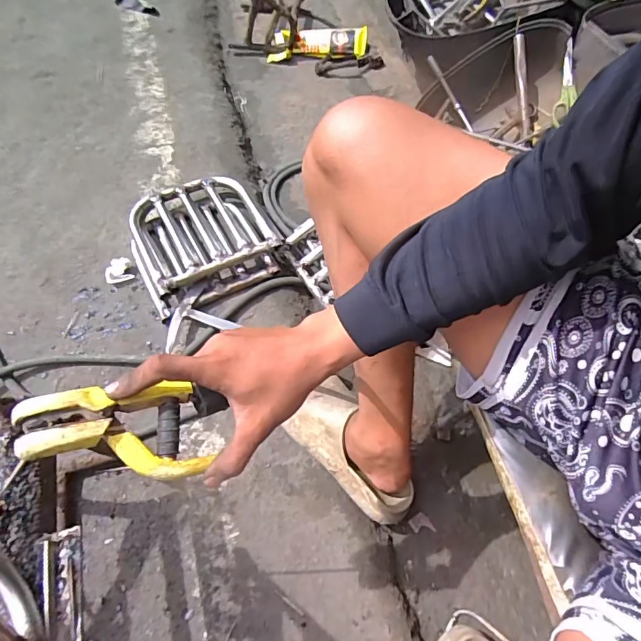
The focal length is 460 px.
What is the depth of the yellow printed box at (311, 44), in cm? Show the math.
Edge pixels: (268, 55), (367, 51)
Real size ≈ 29.7 cm
Size in pixels = sqrt((367 - 268)^2 + (55 - 51)^2) = 99 px
Depth = focal length * real size / size in pixels = 460 * 29.7 / 99 = 138.0 cm
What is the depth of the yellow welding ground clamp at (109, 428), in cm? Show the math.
Edge pixels: (10, 410), (195, 396)
Real size ≈ 14.2 cm
Size in pixels = sqrt((195 - 10)^2 + (410 - 396)^2) = 186 px
Depth = focal length * real size / size in pixels = 460 * 14.2 / 186 = 35.1 cm
